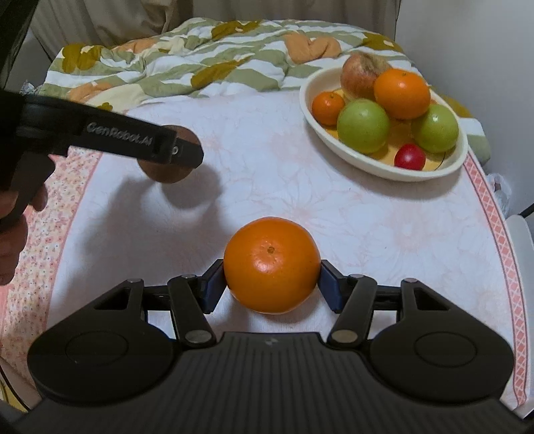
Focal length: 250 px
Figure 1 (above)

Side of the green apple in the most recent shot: right.
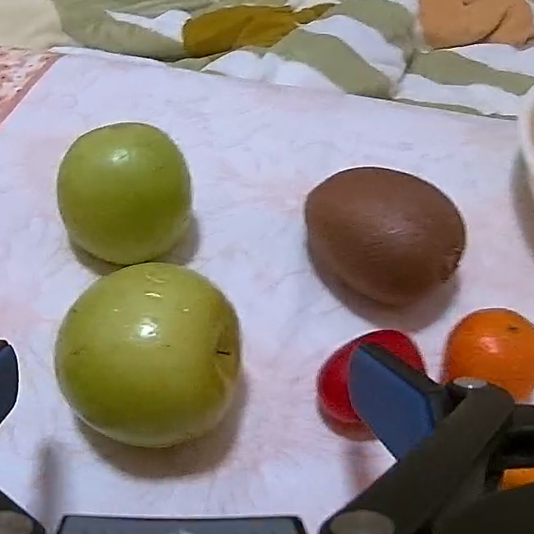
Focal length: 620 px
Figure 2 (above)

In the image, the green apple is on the left.
